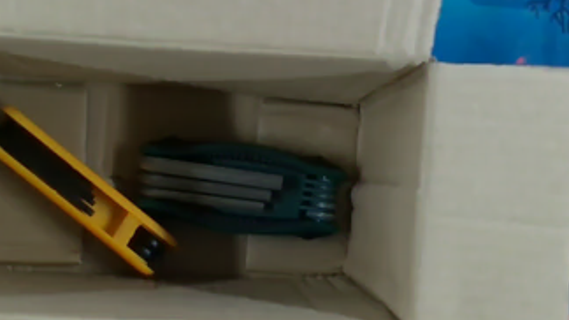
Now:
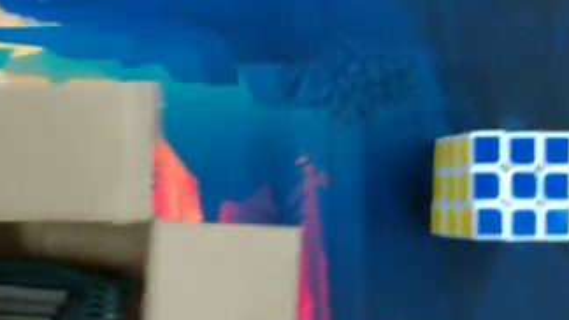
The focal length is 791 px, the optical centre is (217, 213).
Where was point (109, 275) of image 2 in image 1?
[323, 163]
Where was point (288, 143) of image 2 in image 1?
[506, 45]
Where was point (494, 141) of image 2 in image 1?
out of view
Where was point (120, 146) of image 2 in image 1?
out of view
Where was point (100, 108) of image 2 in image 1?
out of view
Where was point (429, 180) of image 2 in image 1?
out of view
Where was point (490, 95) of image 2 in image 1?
out of view
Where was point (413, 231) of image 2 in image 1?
out of view
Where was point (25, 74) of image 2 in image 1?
out of view
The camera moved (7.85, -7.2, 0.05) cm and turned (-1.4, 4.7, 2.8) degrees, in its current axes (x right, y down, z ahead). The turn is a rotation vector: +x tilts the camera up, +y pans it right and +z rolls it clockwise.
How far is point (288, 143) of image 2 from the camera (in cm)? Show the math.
In image 1: (506, 45)
Lens distortion: small
Corrected for the turn = (506, 45) rotated by (1.4, -4.7, -2.8) degrees = (427, 17)
Shift in x = 427 - 288 = 139 px
Pixels from centre = 427 - 217 = 210 px
Depth = (focal length · move right - pixels from centre · move ahead) / shift = (791 · 7.85 - 210 · 0.05) / 139 = (6209.35 - 10.5) / 139 = 6198.85 / 139 = 44.6 cm
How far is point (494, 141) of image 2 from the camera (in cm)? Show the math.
In image 1: out of view, so can't triangulate
Depth by eye ≈ 41.0 cm
